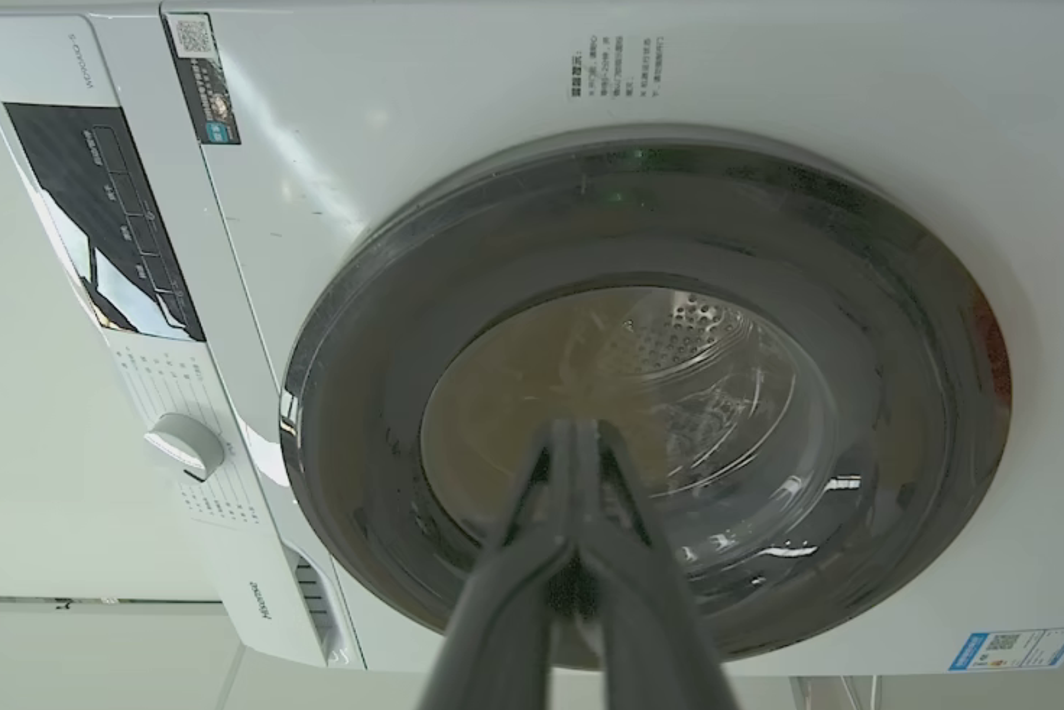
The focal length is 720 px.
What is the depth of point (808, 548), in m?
0.582
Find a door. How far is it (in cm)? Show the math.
Location: (917, 321)
Edge pixels: (291, 356), (1006, 425)
Apparent size = sqrt((1006 - 291)^2 + (425 - 356)^2) = 718 px
Physical size: about 45.6 cm
Distance = focal length * physical size / apparent size = 720 * 45.6 / 718 = 45.7 cm
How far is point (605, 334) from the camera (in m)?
0.520
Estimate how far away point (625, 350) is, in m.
0.531
